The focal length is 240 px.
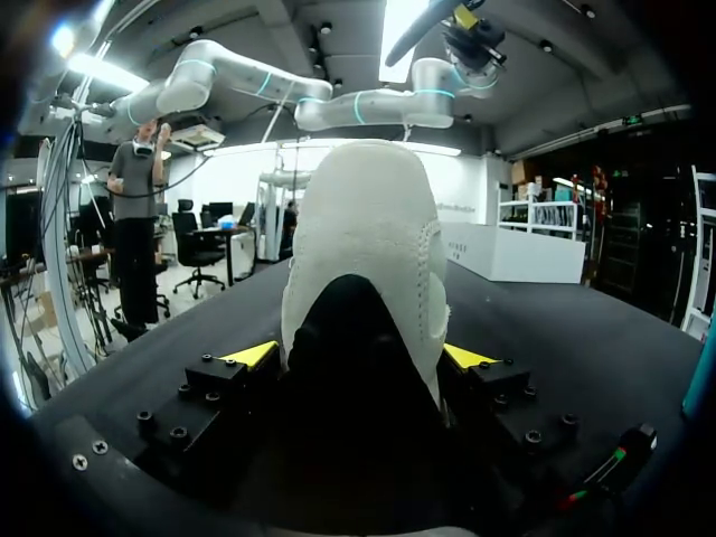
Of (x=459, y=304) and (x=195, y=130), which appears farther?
(x=195, y=130)

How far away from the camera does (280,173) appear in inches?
70.47

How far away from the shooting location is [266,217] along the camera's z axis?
80.01 inches

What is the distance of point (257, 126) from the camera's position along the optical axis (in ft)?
14.125

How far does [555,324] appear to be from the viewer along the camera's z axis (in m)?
0.193

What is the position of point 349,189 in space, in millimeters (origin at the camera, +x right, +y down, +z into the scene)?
(-3, -25, 76)

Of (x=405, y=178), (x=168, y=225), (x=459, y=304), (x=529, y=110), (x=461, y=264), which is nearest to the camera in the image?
(x=405, y=178)

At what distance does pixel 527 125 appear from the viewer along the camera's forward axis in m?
2.896

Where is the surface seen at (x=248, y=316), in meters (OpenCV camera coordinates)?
(-0.106, 0.050, 0.206)

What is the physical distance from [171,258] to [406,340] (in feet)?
17.943

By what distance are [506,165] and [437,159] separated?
1649 millimetres

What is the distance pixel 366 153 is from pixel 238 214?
5393 mm

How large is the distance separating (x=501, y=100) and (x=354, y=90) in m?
2.665

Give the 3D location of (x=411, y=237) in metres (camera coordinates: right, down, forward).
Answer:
(0.016, -0.008, 0.072)

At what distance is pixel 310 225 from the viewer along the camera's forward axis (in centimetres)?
7.9

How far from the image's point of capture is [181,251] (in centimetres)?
213.4

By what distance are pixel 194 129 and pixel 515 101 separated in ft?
19.205

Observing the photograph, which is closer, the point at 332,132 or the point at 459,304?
the point at 459,304

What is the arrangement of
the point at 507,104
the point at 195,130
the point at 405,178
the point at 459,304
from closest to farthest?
the point at 405,178
the point at 459,304
the point at 507,104
the point at 195,130

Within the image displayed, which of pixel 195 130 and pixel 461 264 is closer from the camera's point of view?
pixel 461 264

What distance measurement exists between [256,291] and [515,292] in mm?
382

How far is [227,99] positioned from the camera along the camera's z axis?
333.5cm

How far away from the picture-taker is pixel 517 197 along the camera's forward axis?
12.873 ft
